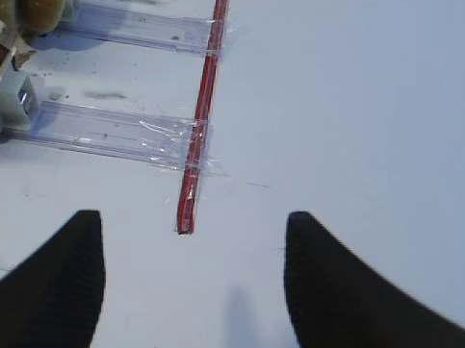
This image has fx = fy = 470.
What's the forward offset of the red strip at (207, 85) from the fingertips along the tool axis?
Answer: Something like 255 millimeters.
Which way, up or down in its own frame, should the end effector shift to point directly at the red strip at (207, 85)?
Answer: You'd move down.
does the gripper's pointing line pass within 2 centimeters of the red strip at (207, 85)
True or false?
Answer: False.
